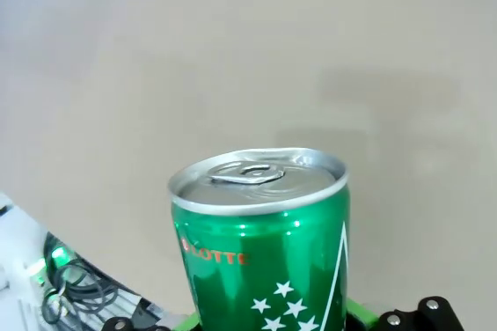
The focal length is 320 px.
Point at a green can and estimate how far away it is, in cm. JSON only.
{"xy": [260, 216], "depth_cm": 7.9}
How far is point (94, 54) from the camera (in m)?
0.204
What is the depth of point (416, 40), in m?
0.158
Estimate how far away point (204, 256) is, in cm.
8.8
